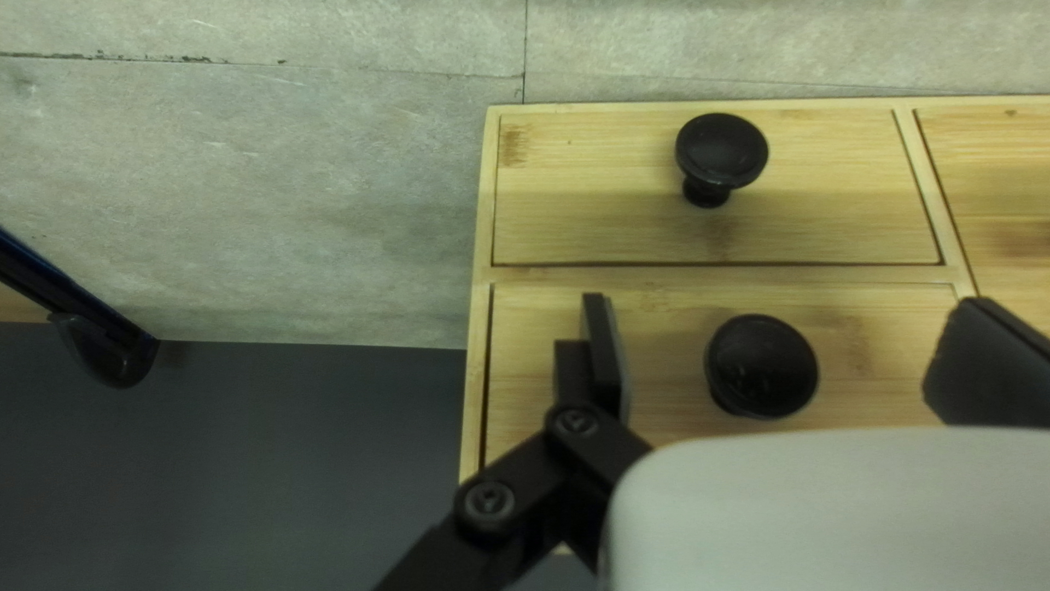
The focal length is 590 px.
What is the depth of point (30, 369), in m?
0.509
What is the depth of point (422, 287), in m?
0.405
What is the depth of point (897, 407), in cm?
18.1
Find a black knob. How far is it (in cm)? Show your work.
Pixel: (763, 366)
Edge pixels: (705, 366), (817, 366)
Size in pixels = 817 - 705 = 112 px
Real size: about 3.0 cm
Distance from the camera = focal length * real size / size in pixels = 590 * 3.0 / 112 = 15.8 cm
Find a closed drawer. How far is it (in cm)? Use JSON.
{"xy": [656, 317], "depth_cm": 19.7}
